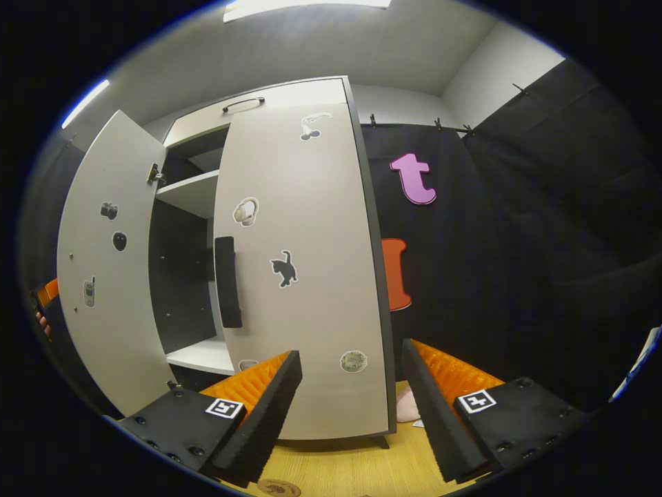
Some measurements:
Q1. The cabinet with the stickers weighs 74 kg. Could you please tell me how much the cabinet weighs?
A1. 74 kg

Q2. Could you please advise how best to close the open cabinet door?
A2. Push it gently by its edge.

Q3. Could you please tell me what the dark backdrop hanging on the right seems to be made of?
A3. It seems to be made of black fabric.

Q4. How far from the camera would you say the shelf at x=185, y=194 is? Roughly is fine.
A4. Maybe 18 in.

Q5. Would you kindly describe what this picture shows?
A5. A gripper with orange-lined fingers faces a light-coloured cabinet decorated with stickers, with its left door open and black fabric hanging on the right.

